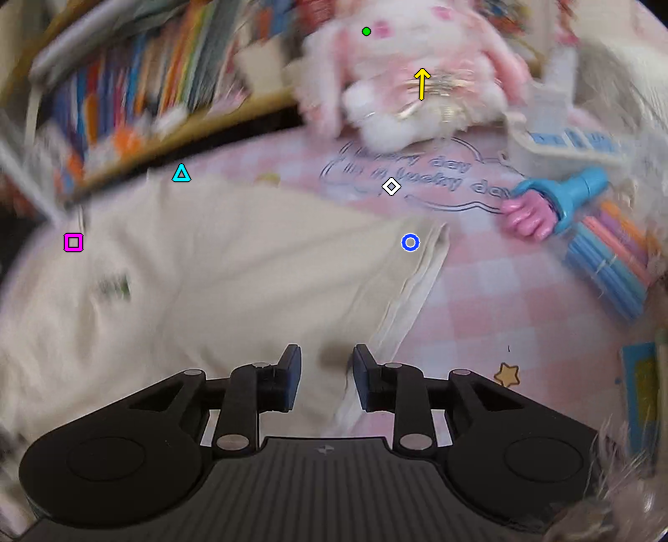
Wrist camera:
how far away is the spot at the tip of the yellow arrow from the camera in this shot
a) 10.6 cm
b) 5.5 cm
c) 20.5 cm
c
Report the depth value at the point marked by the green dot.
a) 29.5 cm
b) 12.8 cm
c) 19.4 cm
c
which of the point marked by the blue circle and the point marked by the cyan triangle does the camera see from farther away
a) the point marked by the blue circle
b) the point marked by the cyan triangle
b
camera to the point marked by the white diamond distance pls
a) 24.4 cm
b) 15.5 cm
a
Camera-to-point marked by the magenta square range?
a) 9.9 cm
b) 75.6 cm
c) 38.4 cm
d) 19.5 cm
c
